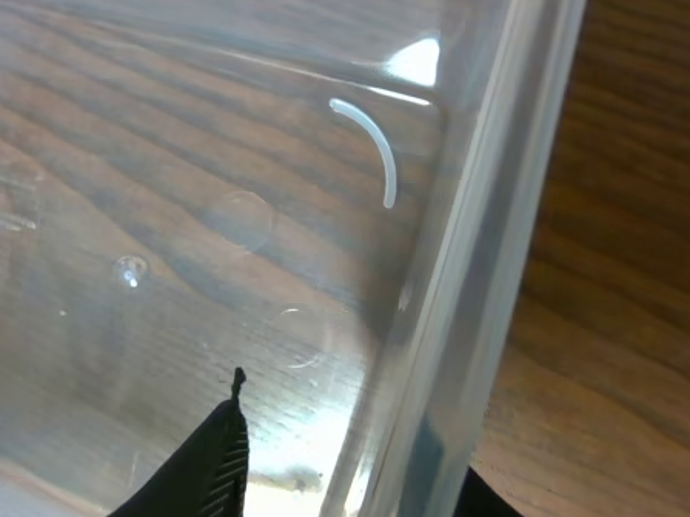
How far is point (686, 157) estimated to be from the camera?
0.142 m

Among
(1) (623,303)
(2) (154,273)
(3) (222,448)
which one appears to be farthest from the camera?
(2) (154,273)

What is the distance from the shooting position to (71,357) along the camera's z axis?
0.543ft

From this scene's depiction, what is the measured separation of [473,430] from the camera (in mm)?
144

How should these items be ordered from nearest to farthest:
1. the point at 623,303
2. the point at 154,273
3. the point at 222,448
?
the point at 222,448, the point at 623,303, the point at 154,273

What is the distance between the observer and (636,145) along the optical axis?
0.144 m

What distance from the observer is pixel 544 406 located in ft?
0.467

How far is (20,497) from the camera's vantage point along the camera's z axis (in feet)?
0.541

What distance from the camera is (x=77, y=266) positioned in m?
0.167

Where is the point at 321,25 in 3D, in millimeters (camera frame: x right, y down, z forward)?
(-8, -75, 160)

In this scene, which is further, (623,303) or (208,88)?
(208,88)

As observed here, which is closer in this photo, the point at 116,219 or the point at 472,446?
the point at 472,446

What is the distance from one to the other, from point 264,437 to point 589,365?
0.097 metres

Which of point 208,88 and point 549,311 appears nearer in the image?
point 549,311

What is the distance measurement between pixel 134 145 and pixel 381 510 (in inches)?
5.54

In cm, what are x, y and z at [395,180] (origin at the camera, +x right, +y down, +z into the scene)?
(1.5, -2.4, 15.3)

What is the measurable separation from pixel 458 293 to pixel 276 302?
55 mm

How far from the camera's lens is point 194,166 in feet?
0.535

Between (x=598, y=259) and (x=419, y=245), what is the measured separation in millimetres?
49

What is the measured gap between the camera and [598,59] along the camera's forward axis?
0.147 metres

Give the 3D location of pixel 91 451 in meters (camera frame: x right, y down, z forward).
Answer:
(-0.085, 0.065, 0.162)

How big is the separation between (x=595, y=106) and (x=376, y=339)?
0.091 m

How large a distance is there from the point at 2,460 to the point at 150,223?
0.327 ft
